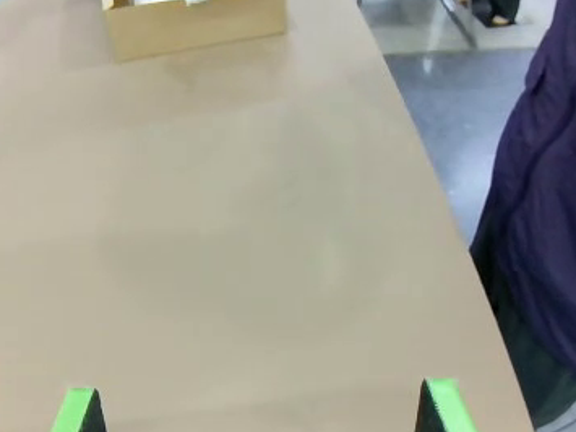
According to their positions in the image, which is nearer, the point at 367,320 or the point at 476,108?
the point at 367,320

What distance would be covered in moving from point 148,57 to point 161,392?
18.70 inches

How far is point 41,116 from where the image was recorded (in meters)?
0.703

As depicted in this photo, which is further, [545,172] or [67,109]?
[67,109]

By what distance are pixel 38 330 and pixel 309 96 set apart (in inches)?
16.42

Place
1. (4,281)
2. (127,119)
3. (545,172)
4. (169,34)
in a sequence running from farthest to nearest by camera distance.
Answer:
(169,34)
(127,119)
(545,172)
(4,281)

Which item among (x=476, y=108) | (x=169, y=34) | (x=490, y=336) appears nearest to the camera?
(x=490, y=336)

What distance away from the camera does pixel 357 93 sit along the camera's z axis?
720 mm

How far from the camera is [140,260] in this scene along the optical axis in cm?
56.7

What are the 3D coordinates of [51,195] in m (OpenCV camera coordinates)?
(-0.263, -0.024, 0.621)

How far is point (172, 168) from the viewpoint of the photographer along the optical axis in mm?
643

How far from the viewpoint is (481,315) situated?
0.528 m

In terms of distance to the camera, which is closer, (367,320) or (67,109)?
(367,320)

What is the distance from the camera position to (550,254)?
0.605 metres

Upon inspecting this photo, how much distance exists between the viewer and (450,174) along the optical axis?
1870 millimetres

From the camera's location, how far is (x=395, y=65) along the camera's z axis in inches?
87.11

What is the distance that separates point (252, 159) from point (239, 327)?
20.6 cm

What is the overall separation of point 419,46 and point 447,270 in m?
1.924

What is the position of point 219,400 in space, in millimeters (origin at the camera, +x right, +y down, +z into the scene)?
(-56, 155, 479)

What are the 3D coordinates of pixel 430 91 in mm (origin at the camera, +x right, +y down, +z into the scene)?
(530, -459, 2117)

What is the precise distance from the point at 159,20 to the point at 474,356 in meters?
0.555

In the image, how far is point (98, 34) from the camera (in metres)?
0.813

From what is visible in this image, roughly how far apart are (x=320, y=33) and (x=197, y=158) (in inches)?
11.20
